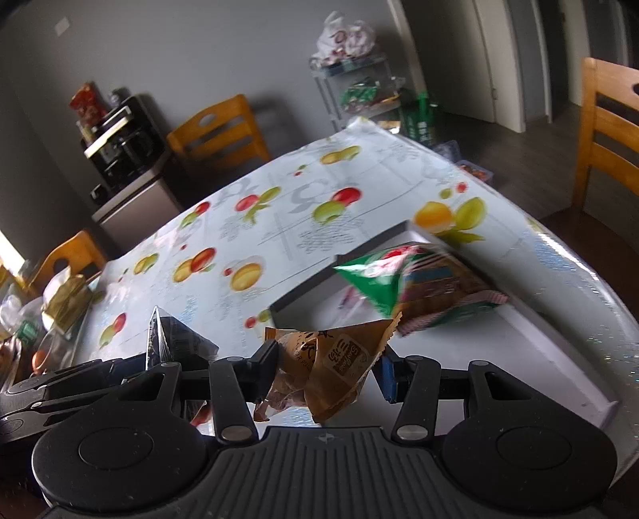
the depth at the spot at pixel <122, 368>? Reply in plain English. It's roughly 154 mm from the lens.
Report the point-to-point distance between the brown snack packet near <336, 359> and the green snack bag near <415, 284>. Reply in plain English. Roughly 115 mm.
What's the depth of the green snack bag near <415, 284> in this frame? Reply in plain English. 209 mm from the camera.
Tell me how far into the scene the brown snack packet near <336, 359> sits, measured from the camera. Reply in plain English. Roughly 116 mm from the viewpoint.
